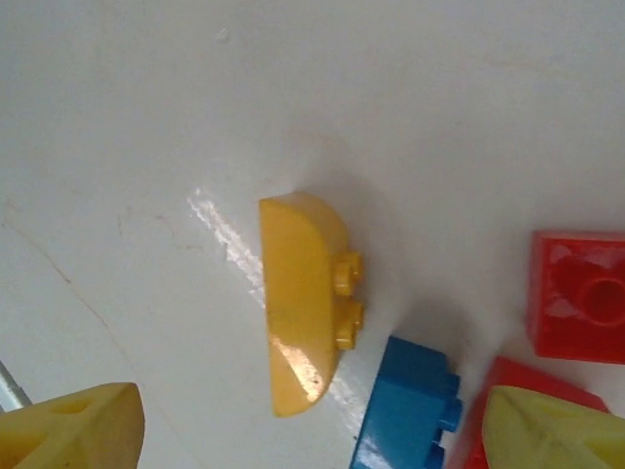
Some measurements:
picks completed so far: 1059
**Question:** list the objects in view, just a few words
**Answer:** toy building bricks, yellowish gripper fingers

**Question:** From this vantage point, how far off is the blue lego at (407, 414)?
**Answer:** 0.130 meters from the camera.

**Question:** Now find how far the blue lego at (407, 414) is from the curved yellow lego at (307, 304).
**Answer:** Just about 0.040 meters.

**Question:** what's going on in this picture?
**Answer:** A gripper's two yellowish fingers are over a pale, scuffed surface with a few colorful toy bricks on it.

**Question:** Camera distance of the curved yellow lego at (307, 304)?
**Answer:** Looks like 0.131 meters.

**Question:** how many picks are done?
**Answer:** 1059 picks have been completed so far.

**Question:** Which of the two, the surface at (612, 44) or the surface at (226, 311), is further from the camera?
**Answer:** The surface at (226, 311) is the farther one.

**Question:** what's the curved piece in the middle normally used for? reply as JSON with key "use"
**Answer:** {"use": "snapping together with other toy bricks to build things"}

